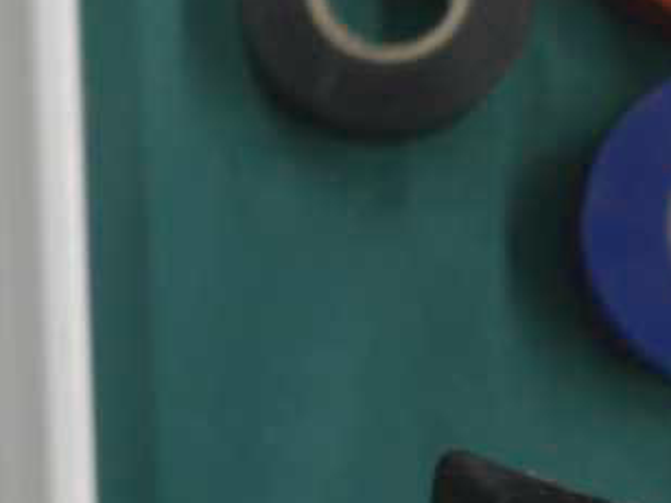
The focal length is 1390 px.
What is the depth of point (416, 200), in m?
0.330
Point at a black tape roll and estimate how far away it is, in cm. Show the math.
Location: (363, 88)
Edge pixels: (245, 27), (527, 27)
Span in the image = 527 - 245 = 282 px
Physical span ≈ 6.3 cm
Depth = focal length × physical span / span in the image = 1390 × 6.3 / 282 = 31.1 cm
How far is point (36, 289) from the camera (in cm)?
30.0
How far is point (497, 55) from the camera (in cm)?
31.2
